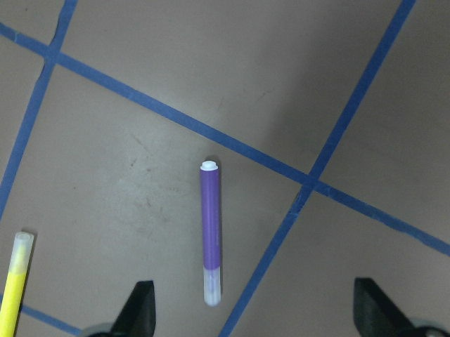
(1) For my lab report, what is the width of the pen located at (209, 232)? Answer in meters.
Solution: ~0.017 m
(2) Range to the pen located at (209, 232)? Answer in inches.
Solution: ~11.4 in
